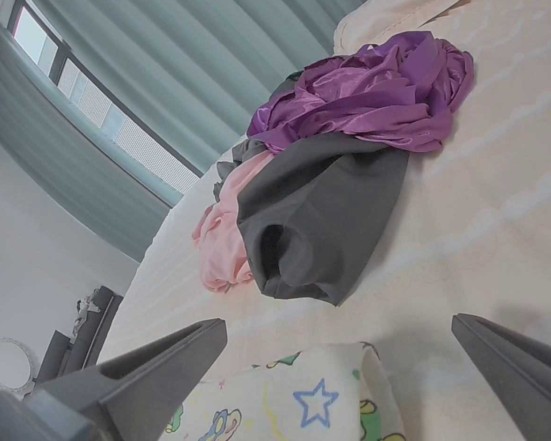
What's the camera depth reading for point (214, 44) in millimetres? 1225 mm.
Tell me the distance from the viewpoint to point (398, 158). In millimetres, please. 185 mm.
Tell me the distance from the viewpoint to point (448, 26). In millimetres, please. 294 mm.
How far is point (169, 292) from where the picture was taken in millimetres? 566 mm.
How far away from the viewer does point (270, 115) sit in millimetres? 361 mm.
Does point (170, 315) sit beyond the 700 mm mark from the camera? No.
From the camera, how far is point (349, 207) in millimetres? 155 mm.
